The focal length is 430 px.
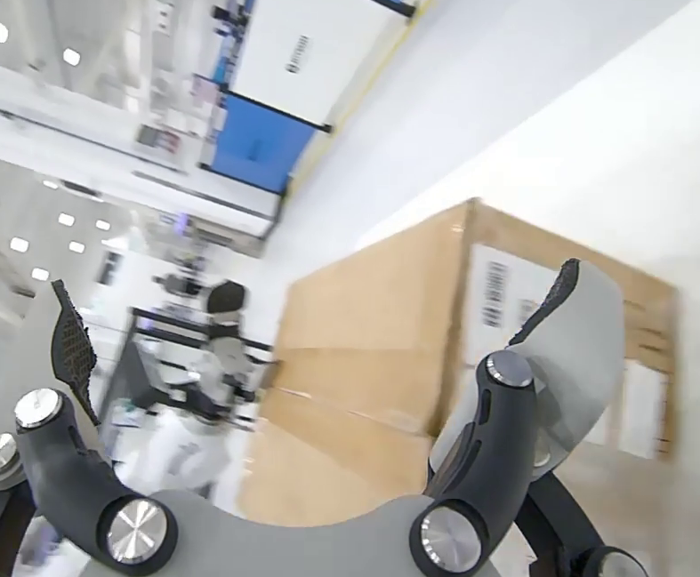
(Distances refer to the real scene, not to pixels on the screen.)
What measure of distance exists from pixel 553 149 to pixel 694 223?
16.5cm

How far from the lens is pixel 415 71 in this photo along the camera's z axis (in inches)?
106.04

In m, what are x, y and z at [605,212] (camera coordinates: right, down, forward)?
(0.198, -0.058, 0.349)

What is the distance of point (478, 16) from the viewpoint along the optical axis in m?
2.111

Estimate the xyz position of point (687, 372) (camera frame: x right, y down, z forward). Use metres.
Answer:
(0.197, 0.051, 0.268)

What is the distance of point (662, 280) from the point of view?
0.287 m

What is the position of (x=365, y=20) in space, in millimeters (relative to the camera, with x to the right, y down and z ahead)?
(80, -1944, 2980)

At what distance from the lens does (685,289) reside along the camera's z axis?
11.03 inches

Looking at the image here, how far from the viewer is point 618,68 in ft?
1.186

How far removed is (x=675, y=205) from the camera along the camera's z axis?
29.6 centimetres

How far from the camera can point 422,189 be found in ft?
7.127

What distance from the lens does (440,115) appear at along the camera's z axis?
7.213 feet

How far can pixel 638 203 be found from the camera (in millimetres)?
324

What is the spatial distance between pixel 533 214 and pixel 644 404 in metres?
0.200
